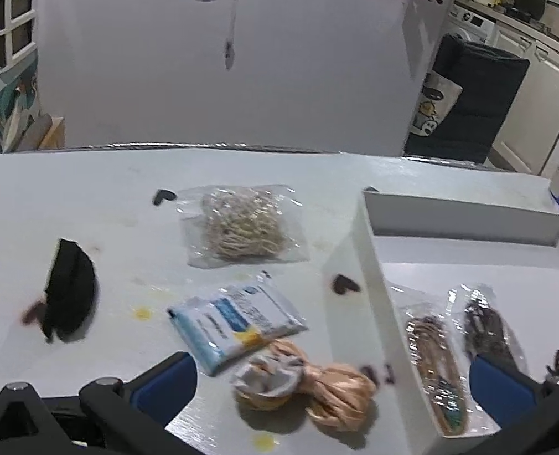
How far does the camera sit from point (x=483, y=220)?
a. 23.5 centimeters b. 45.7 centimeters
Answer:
b.
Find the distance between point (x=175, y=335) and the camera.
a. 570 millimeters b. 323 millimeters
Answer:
b.
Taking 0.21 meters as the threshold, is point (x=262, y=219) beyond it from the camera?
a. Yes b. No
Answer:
a.
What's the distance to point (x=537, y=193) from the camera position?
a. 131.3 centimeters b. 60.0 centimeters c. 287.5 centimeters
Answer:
b.
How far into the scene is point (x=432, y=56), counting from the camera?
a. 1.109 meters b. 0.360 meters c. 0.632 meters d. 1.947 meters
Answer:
a.
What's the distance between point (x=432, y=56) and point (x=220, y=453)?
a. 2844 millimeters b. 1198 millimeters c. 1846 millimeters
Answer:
b.
